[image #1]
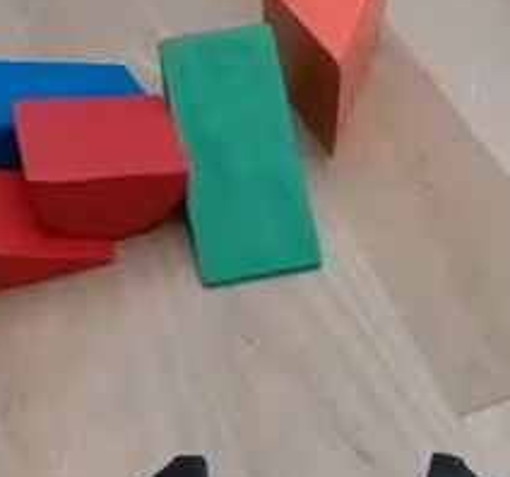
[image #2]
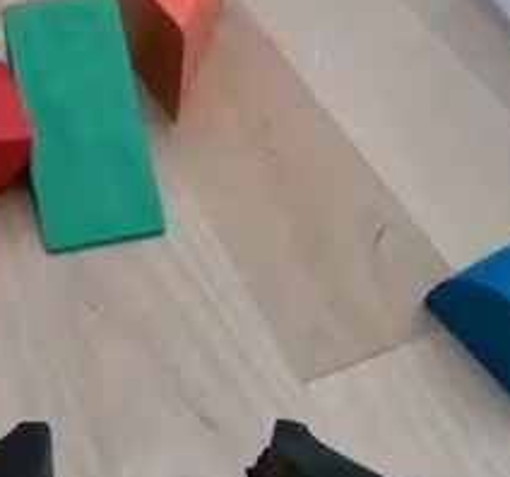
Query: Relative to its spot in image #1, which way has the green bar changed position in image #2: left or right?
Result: Left
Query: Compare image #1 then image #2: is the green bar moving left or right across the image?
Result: Left
